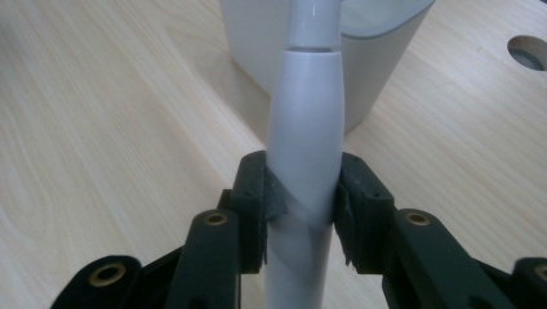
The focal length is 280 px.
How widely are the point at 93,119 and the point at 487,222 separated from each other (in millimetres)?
330

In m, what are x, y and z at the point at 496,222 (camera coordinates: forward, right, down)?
(0.209, 0.168, 0.051)

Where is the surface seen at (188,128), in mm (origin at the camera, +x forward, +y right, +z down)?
(241, -72, -22)

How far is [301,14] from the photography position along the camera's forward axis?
0.246 ft

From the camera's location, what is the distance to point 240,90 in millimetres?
258

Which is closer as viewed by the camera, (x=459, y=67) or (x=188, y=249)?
(x=188, y=249)

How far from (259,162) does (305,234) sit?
28 millimetres

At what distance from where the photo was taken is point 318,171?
8.4 centimetres

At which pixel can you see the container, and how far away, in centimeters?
(381, 58), 15.8 centimeters

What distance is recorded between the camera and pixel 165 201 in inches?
8.39

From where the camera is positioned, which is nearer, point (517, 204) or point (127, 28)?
point (517, 204)

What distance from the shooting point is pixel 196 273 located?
0.053m

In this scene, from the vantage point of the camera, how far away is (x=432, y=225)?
2.61 inches

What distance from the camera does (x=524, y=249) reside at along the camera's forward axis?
20.1cm

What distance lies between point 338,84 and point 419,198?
0.175m

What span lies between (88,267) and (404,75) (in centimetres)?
28.6

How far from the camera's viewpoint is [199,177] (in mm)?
222

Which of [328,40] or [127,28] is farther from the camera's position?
[127,28]
